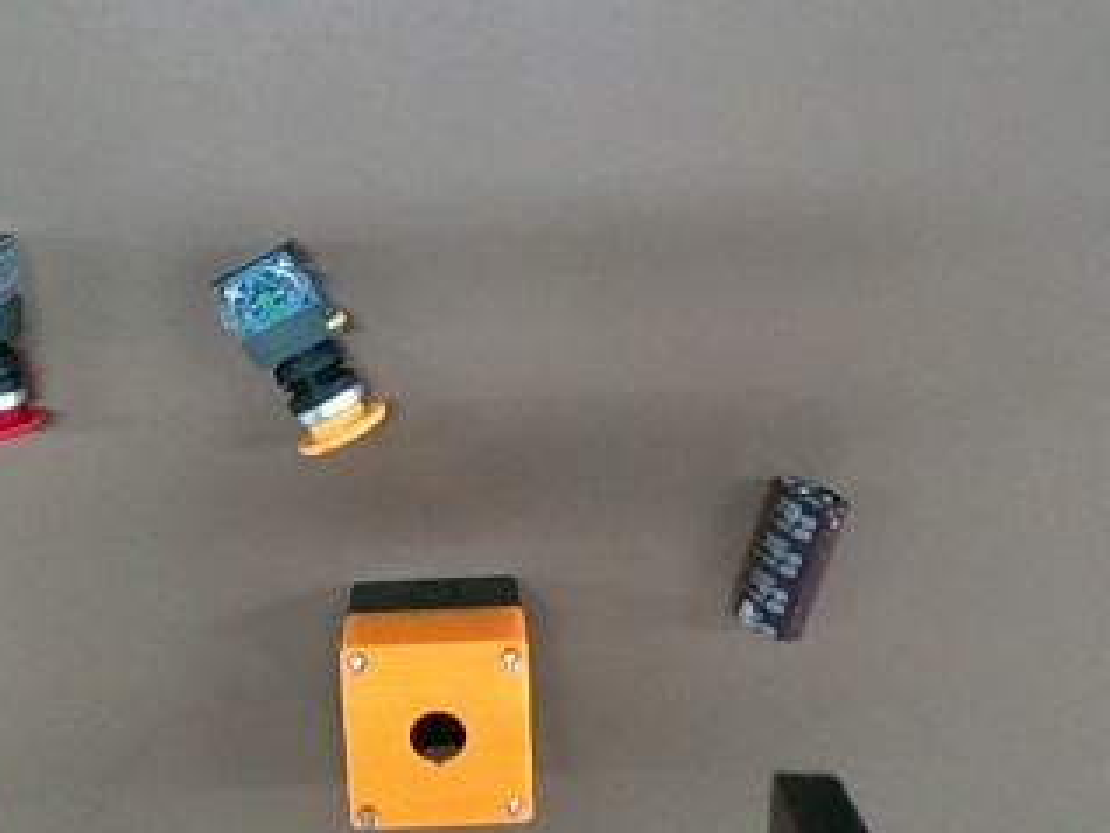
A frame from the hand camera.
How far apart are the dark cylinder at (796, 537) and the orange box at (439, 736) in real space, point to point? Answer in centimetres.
16.6
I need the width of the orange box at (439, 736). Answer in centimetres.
7.3
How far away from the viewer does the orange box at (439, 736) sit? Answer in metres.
0.546
